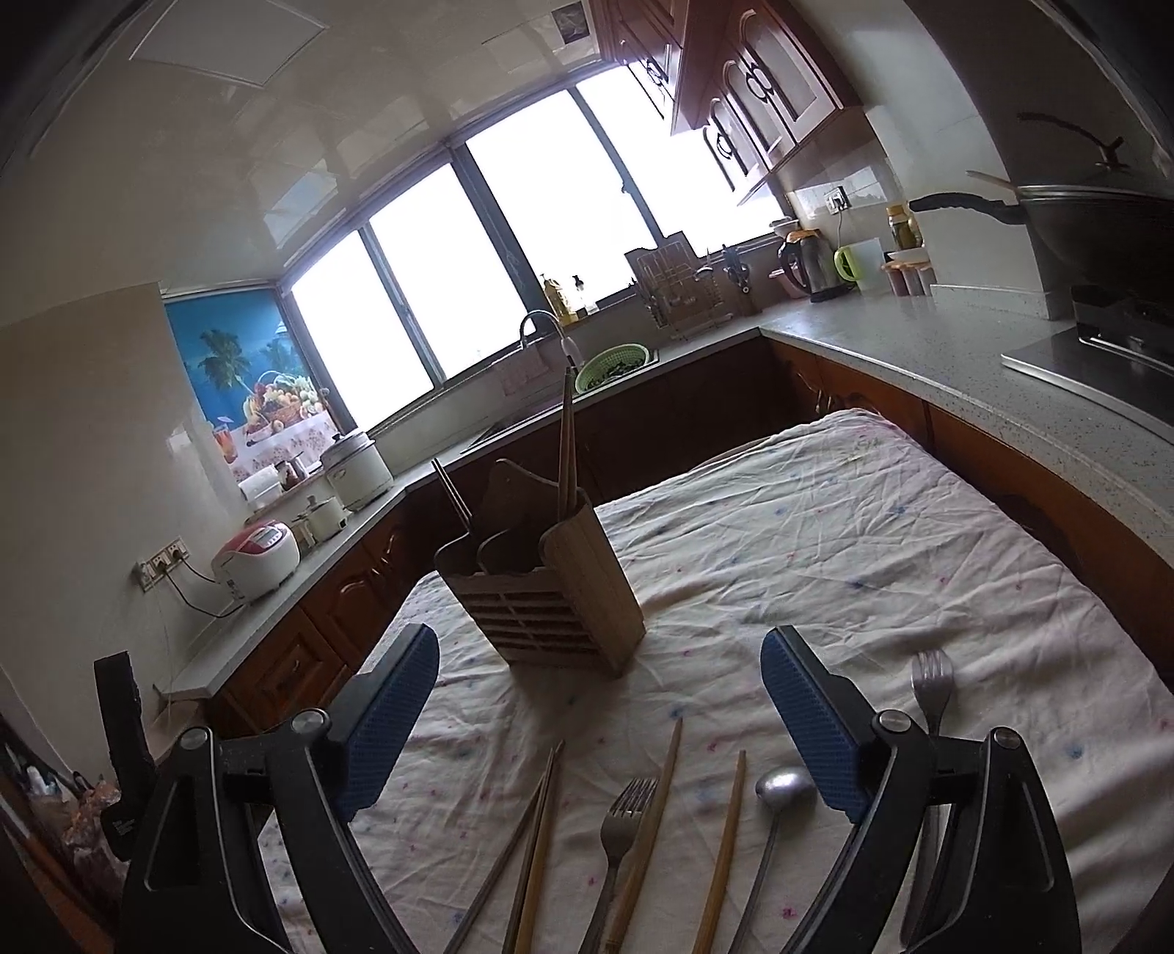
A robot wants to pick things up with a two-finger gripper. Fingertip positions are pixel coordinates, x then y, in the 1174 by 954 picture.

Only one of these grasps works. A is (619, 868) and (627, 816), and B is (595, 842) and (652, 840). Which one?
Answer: B

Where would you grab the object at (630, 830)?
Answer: [[589, 845], [661, 837]]

